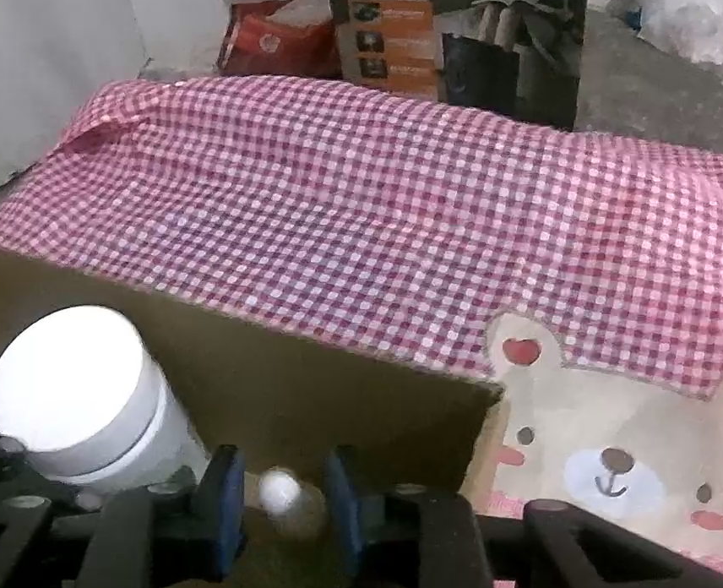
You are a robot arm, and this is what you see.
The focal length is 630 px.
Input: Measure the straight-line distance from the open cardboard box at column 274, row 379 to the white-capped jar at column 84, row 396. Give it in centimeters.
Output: Looks like 6.1 cm.
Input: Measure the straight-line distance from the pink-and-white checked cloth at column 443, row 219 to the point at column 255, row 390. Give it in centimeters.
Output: Looks like 18.5 cm.
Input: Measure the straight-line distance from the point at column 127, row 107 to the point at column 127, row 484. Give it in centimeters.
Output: Looks like 32.0 cm.
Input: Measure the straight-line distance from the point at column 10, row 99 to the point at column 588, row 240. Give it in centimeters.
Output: Looks like 117.2 cm.
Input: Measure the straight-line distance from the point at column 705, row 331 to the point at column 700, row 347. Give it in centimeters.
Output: Looks like 1.1 cm.
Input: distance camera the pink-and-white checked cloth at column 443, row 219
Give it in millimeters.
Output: The depth is 356 mm.
